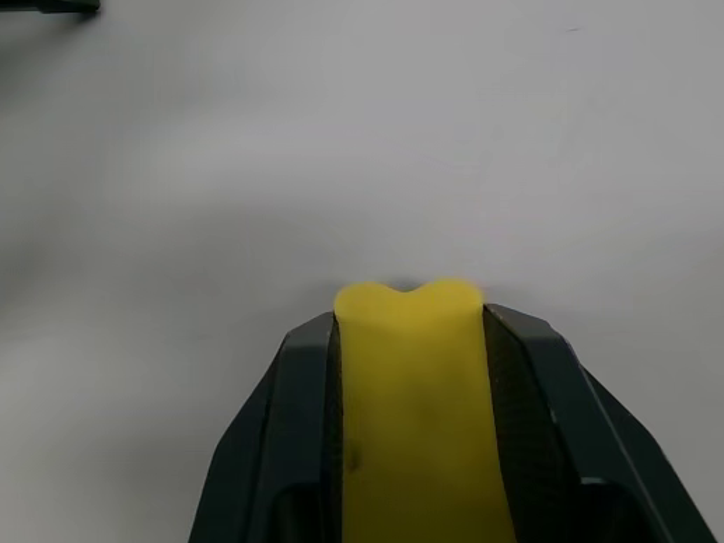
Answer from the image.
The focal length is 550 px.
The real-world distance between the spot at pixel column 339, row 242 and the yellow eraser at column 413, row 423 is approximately 4.1 centimetres.
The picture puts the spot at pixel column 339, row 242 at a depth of 11.4 centimetres.
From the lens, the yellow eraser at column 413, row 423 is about 8.9 centimetres away.
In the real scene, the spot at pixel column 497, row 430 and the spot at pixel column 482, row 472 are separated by 0.7 centimetres, point to point.
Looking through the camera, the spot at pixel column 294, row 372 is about 7.2 centimetres away.
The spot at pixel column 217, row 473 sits 6.3 centimetres from the camera.
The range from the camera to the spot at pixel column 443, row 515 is 8.3 centimetres.
